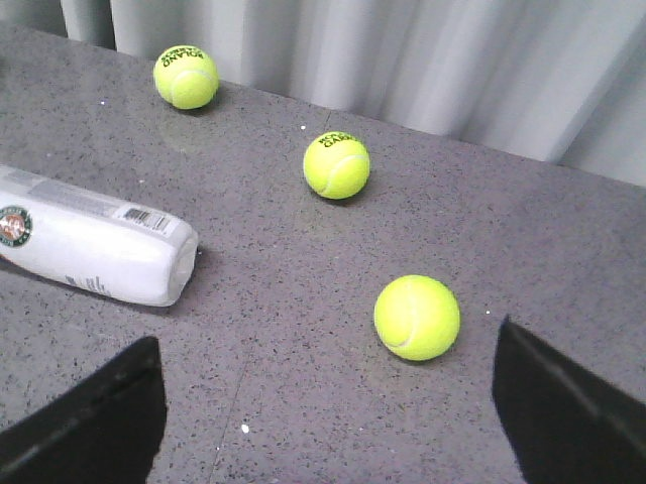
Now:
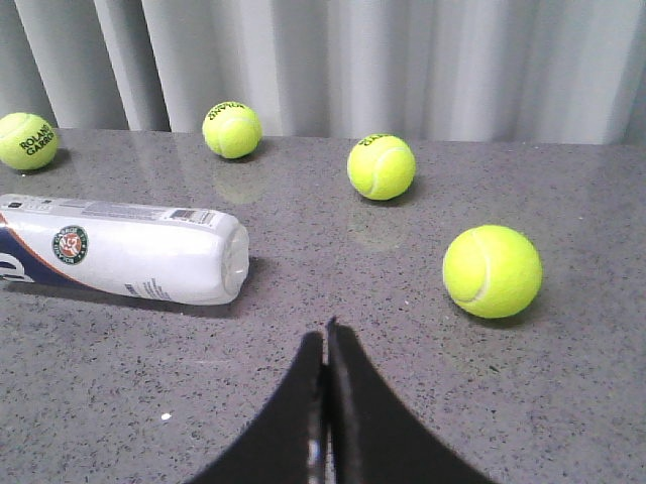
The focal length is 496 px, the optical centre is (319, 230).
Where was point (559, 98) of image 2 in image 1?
[518, 107]
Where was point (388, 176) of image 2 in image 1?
[341, 184]
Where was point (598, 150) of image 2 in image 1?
[539, 169]
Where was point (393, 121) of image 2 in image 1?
[356, 92]
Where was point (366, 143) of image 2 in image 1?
[326, 144]
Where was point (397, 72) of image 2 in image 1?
[370, 46]
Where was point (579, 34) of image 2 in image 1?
[554, 54]
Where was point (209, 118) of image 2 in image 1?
[163, 64]
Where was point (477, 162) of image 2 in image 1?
[428, 162]
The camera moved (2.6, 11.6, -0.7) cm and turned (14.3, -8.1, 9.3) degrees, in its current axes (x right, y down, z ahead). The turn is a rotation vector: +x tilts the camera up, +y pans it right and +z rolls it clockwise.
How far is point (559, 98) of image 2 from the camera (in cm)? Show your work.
In image 1: (518, 107)
Lens distortion: small
With the camera's turn undone = (518, 107) rotated by (-14.3, 8.1, -9.3) degrees = (581, 192)
Disparity in y = 192 - 98 = 94 px
Pixels from centre = 192 - 230 = -38 px
Depth = (focal length × move down - pixels from centre × move ahead) / disparity = (496 × 11.6 - (-38) × (-0.7)) / 94 = (5753.6 - 26.6) / 94 = 5727 / 94 = 60.9 cm
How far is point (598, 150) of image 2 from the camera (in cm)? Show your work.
In image 1: (539, 169)
Lens distortion: small
With the camera's turn undone = (539, 169) rotated by (-14.3, 8.1, -9.3) degrees = (623, 250)
Disparity in y = 250 - 150 = 100 px
Pixels from centre = 250 - 230 = 20 px
Depth = (focal length × move down - pixels from centre × move ahead) / disparity = (496 × 11.6 - 20 × (-0.7)) / 100 = (5753.6 - (-14)) / 100 = 5767.6 / 100 = 57.7 cm
